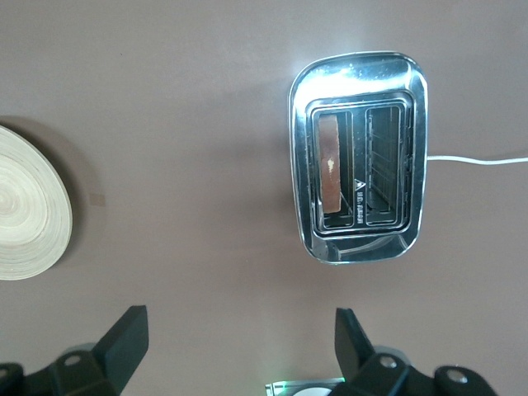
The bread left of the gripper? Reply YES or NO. NO
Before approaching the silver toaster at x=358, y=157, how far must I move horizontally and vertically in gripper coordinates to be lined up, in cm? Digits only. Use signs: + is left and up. (-12.0, 8.4)
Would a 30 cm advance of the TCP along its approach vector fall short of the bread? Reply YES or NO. NO
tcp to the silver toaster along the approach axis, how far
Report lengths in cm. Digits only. 21.6
